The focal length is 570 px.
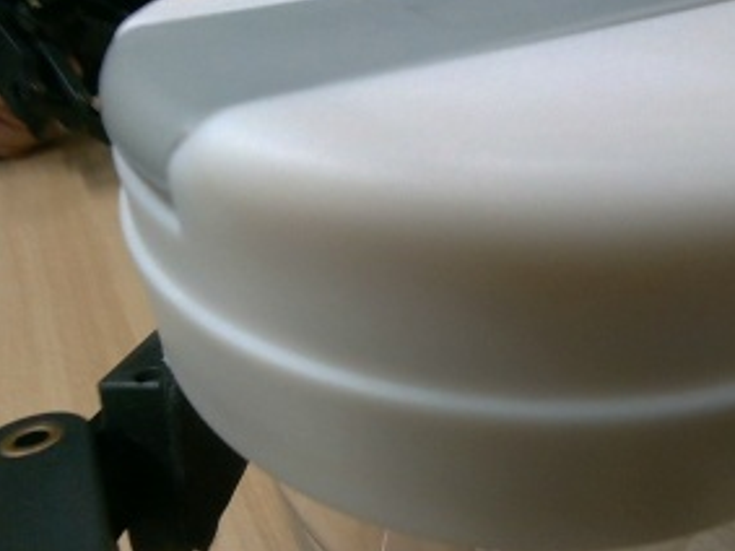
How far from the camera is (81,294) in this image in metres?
0.249

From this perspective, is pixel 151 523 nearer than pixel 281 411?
No

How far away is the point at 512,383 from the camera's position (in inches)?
1.65

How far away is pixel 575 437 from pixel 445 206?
22 millimetres

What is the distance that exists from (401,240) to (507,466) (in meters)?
0.021

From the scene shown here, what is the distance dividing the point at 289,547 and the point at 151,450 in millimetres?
79

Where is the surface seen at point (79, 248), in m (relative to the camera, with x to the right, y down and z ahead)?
(-0.135, -0.013, 0.280)

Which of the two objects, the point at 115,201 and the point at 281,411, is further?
the point at 115,201

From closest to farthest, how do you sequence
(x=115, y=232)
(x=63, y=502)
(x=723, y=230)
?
(x=723, y=230) → (x=63, y=502) → (x=115, y=232)

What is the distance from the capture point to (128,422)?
0.074 metres

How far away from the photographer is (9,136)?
363 mm

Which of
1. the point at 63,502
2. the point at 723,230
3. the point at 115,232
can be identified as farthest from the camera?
the point at 115,232

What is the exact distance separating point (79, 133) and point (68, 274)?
0.172 meters

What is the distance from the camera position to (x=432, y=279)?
0.039 m

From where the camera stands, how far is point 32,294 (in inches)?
10.02

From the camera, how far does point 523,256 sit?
0.037m

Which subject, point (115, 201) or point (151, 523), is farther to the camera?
point (115, 201)

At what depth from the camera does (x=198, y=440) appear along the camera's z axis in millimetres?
77

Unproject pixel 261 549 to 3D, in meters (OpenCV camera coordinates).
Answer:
(-0.026, 0.068, 0.142)

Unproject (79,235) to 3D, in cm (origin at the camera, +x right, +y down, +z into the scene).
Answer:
(-14.0, -2.0, 29.0)

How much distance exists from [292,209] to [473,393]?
19 millimetres

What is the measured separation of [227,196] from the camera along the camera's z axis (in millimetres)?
43
